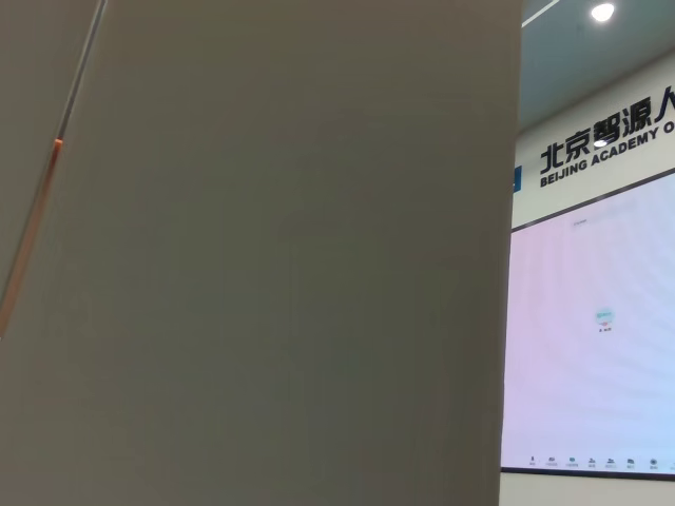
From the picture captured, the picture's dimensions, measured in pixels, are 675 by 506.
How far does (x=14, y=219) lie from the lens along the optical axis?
396 millimetres

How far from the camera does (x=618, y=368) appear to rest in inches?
176.00

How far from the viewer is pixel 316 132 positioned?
46.4cm

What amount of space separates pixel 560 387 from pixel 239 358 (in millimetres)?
4888

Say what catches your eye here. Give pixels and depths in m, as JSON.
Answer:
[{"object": "lit screen", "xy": [591, 349], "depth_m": 4.756}]

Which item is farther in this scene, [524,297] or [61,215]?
[524,297]

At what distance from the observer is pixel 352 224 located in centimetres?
46.6

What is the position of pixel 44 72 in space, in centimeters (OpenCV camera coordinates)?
(-19.3, -11.8, 41.5)

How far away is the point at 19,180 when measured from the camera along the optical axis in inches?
15.76

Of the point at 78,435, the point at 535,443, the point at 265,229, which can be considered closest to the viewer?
the point at 78,435

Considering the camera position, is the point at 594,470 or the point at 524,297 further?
the point at 524,297

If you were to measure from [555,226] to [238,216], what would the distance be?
5.36 metres

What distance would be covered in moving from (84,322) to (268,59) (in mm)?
220

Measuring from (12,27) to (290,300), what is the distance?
0.25 metres

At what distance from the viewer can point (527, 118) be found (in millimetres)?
6000

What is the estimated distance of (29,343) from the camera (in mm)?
388

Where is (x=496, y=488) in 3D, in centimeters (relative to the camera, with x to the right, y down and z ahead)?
(12.1, 18.8, 51.6)

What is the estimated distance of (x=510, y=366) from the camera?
5353mm
